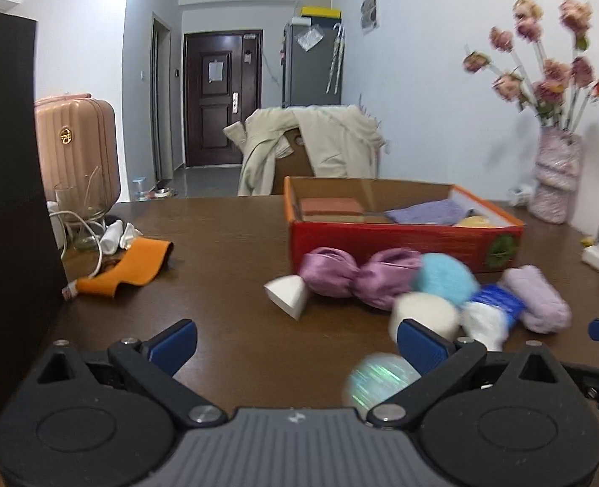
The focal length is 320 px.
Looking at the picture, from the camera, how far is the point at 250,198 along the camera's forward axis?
654 millimetres

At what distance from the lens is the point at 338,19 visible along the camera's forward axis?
8.361 ft

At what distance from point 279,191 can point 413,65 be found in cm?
105.9

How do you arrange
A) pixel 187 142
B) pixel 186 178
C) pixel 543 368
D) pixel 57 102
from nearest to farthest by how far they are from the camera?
pixel 543 368 → pixel 57 102 → pixel 186 178 → pixel 187 142

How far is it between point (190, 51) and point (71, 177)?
14.938ft

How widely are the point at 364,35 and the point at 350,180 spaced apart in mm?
2170

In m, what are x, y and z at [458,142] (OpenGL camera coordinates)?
(0.666, 0.422, -1.153)

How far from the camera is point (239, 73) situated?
4113 millimetres

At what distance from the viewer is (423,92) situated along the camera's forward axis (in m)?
1.371

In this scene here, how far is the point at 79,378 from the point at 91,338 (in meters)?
0.238

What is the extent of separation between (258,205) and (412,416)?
578 millimetres

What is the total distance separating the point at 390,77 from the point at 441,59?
61.7 centimetres

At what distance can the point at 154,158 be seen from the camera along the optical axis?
3.332 m

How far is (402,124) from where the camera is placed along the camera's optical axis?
5.461ft

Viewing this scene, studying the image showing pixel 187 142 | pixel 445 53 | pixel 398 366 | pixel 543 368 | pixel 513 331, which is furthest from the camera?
pixel 187 142

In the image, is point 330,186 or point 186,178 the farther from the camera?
point 186,178

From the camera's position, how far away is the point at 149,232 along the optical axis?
1.573 ft

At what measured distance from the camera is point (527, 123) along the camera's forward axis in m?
0.747

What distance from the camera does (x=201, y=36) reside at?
3.760 metres

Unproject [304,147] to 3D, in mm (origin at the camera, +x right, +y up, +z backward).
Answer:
(21, 358, -1143)

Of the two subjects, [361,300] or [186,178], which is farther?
[186,178]

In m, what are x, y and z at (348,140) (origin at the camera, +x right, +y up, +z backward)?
(0.182, 0.384, -1.129)

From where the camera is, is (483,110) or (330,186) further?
(483,110)
